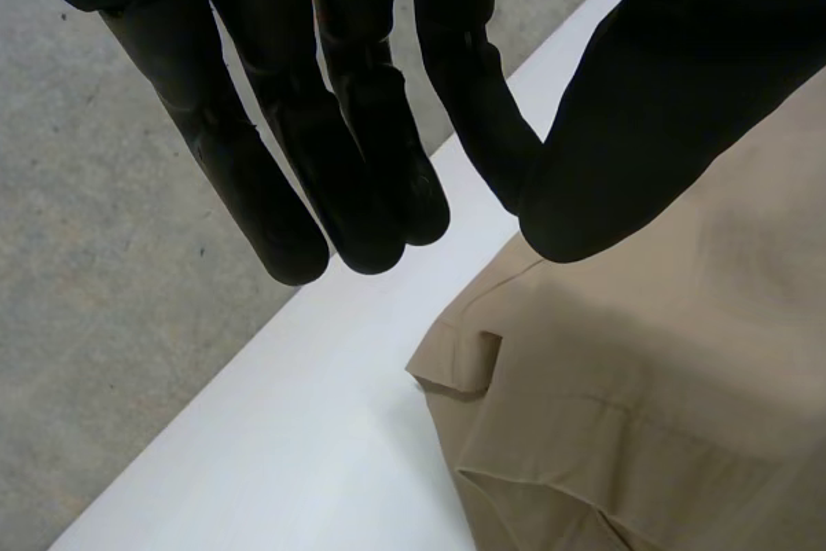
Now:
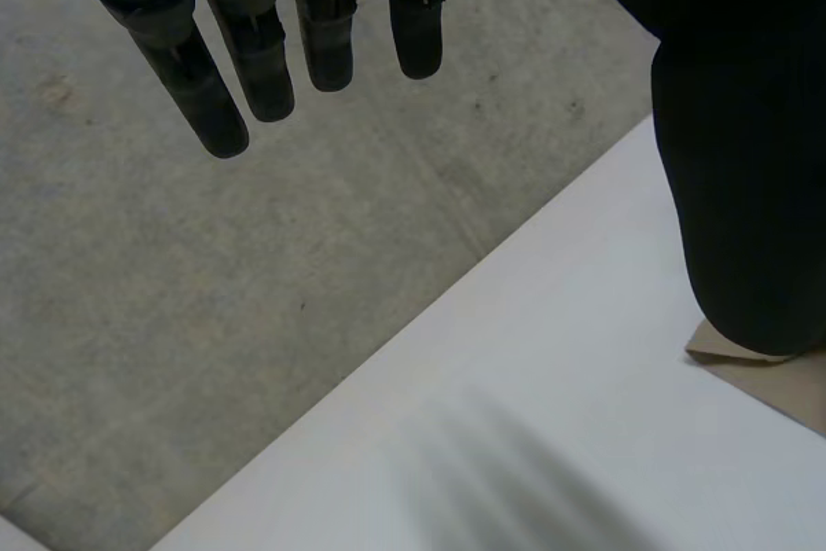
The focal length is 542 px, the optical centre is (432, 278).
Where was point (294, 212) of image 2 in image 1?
[176, 144]
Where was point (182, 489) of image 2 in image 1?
[86, 469]
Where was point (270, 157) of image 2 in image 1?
[136, 80]
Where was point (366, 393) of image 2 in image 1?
[280, 340]
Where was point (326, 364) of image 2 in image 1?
[238, 315]
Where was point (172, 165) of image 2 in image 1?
[10, 94]
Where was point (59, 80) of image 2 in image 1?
out of view
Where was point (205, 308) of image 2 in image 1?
[82, 263]
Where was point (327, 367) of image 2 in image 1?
[239, 318]
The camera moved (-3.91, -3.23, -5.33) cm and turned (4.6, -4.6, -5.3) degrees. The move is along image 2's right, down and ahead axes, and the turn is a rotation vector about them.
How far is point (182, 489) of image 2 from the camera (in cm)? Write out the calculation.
In image 1: (86, 469)
Lens distortion: small
Without the rotation = (86, 469) rotated by (-4.6, 4.6, 5.3) degrees = (118, 478)
Disparity in x = 118 − 182 = -64 px
Pixels from centre = 118 − 432 = -314 px
Depth = (focal length × move right − pixels from centre × move ahead) ÷ disparity = (542 × (-3.91) − (-314) × (-5.33)) ÷ (-64) = (-2119.22 − 1673.62) ÷ (-64) = -3792.84 ÷ (-64) = 59.3 cm
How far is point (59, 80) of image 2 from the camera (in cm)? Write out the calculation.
In image 1: out of view, so can't triangulate
Depth ≈ 48.2 cm
